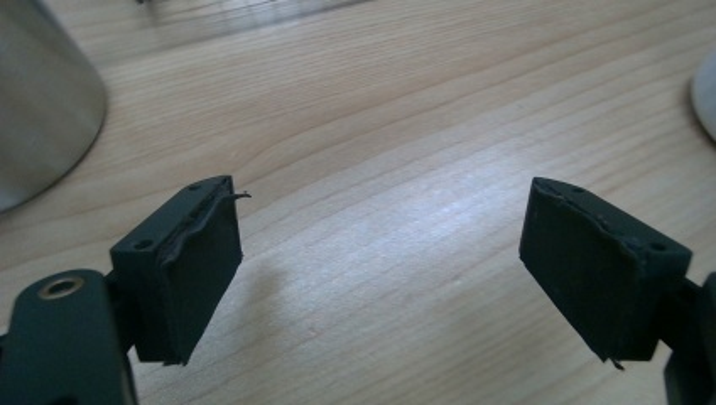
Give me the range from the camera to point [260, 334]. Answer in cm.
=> Point [260, 334] has a depth from the camera of 11.4cm.
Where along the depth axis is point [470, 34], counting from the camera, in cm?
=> The camera sees point [470, 34] at a depth of 18.0cm.
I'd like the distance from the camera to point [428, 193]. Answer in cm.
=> The camera is separated from point [428, 193] by 13.9cm.
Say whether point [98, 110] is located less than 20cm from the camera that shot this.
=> yes
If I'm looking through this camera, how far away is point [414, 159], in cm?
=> Point [414, 159] sits 14.6cm from the camera.
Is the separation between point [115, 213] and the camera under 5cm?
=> no
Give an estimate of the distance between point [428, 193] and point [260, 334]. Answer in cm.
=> Going straight from point [428, 193] to point [260, 334] covers 7.7cm.
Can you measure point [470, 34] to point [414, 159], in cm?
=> distance from point [470, 34] to point [414, 159] is roughly 8.1cm
